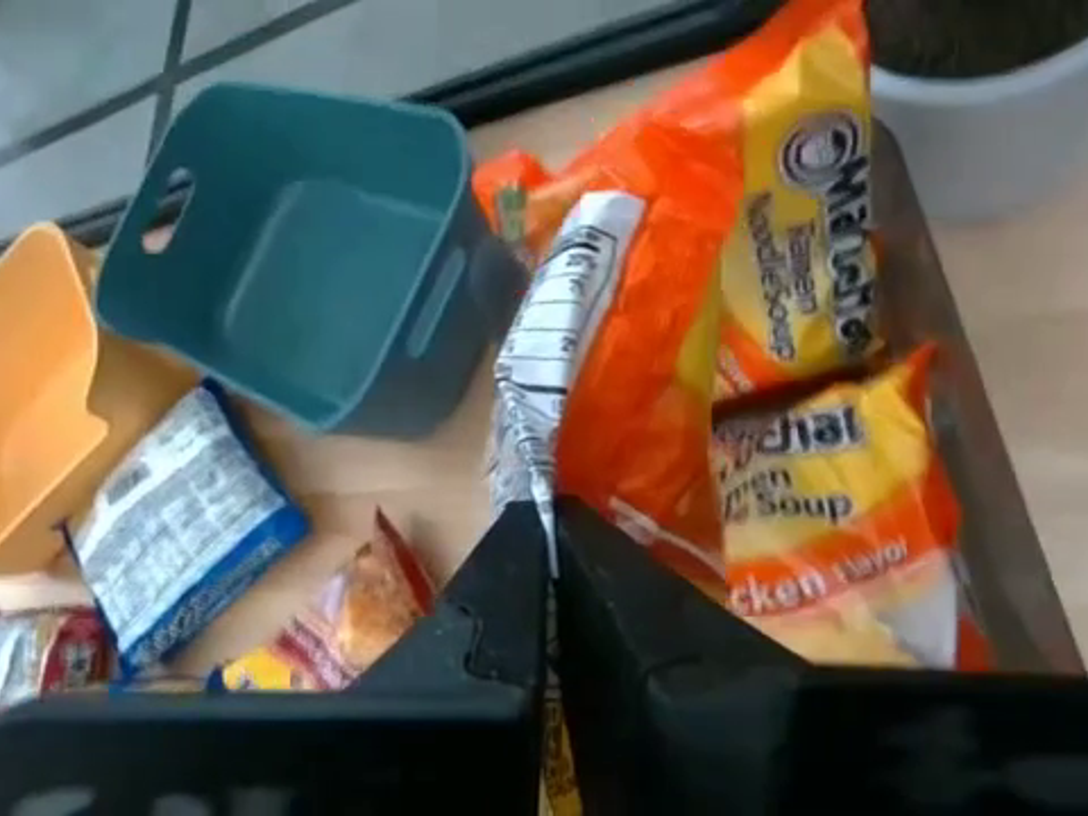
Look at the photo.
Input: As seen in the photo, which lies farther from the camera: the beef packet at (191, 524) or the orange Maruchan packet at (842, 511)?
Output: the beef packet
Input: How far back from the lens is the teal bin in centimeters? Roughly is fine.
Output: roughly 41cm
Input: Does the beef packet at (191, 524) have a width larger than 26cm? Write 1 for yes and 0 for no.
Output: 0
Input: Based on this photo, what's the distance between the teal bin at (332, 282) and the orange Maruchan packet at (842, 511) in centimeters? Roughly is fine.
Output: roughly 29cm
